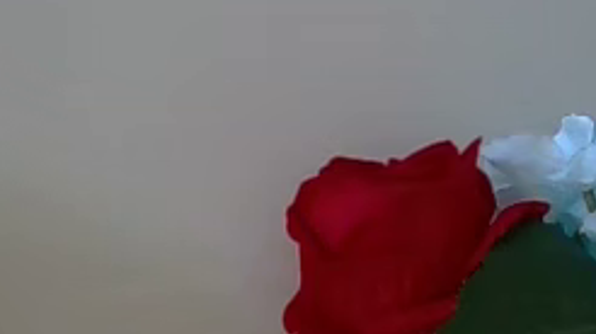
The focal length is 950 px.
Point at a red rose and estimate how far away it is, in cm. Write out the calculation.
Pixel: (396, 252)
Opposite edges: (312, 178), (455, 306)
Size in the image = √((455 − 312)² + (306 − 178)²) = 192 px
Actual size ≈ 6.2 cm
Distance = focal length × actual size / size in the image = 950 × 6.2 / 192 = 30.7 cm
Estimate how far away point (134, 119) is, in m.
0.35
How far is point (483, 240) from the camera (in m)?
0.30
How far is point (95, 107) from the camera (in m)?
0.35
